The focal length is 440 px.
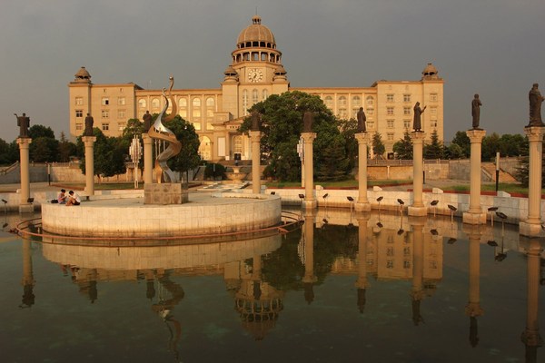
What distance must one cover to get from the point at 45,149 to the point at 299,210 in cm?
6480

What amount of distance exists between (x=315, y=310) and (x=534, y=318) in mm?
4456

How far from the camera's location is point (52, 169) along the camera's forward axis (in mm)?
68625

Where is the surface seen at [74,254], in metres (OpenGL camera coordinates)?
(-6.85, -2.53, -15.25)

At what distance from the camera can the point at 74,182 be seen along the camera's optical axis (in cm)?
6525

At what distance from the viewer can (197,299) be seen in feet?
34.0

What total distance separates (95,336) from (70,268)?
5996 mm

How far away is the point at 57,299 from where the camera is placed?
10.4 meters

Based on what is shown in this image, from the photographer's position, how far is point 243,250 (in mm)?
15742

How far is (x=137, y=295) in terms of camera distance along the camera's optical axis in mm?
10719

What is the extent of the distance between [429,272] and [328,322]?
5.05 metres

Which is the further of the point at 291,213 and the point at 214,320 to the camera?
the point at 291,213

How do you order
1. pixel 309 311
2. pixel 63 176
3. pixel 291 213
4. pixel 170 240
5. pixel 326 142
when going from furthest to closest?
pixel 63 176 → pixel 326 142 → pixel 291 213 → pixel 170 240 → pixel 309 311

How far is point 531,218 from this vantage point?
18.1 m

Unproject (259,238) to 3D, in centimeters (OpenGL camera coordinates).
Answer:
(-55, -236, -1828)

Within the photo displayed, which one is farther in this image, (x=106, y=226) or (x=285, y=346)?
(x=106, y=226)

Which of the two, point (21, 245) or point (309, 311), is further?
point (21, 245)

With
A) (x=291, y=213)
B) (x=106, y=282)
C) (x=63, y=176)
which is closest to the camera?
(x=106, y=282)

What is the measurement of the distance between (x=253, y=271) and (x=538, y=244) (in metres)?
11.1

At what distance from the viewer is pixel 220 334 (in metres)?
8.26

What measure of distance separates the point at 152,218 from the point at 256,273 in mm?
6450

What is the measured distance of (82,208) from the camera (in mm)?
17750

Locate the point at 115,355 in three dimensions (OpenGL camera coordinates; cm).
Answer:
(-263, -292, -740)
